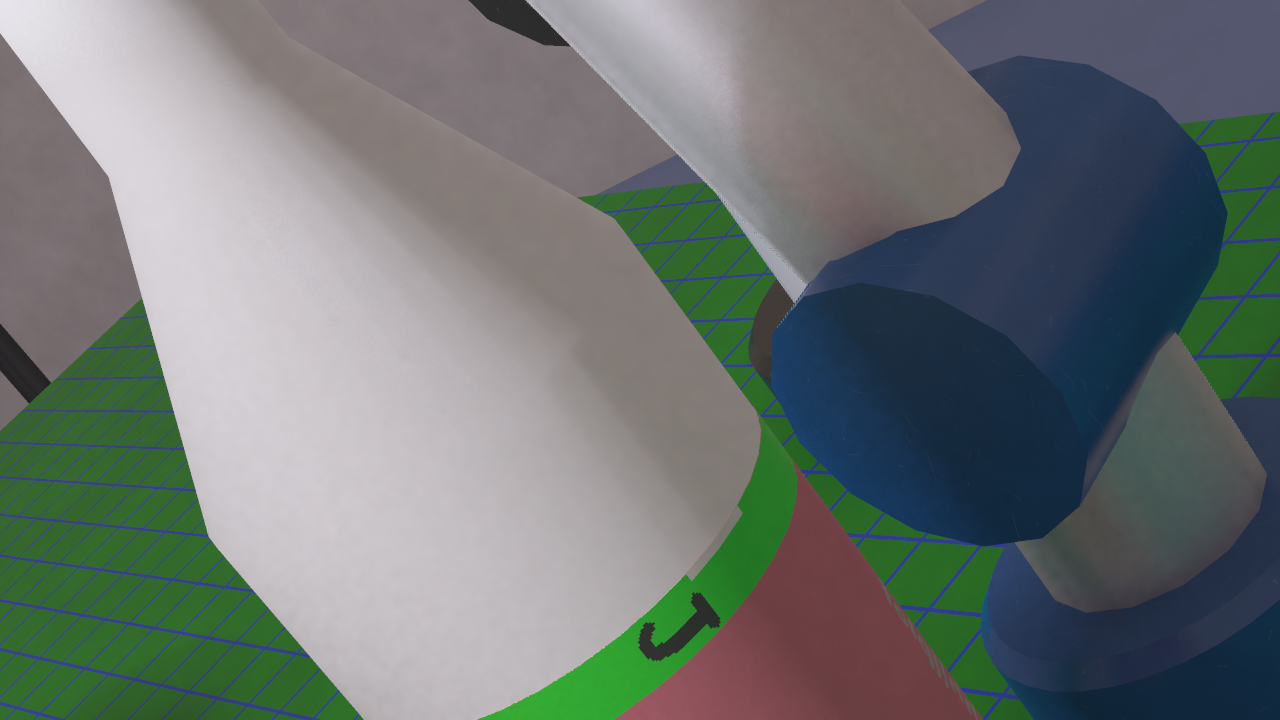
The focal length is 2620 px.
<question>What's the distance from my viewpoint to the spot at pixel 963,588 (metres)? Tell me briefly.</question>
<answer>About 0.624 m.</answer>
<question>Compute the depth of the spot at pixel 794,628 in camera coordinates. I need it in metres. Tell me briefly.</question>
<answer>Approximately 0.379 m.</answer>
<question>Looking at this photo, what's the depth of the spot at pixel 547,117 (metres)? Answer in a sentence.</question>
<answer>I'd estimate 3.149 m.</answer>
<question>What distance is the spot at pixel 618,324 from the camera at (metres)? Tell me briefly.</question>
<answer>Somewhere near 0.365 m.</answer>
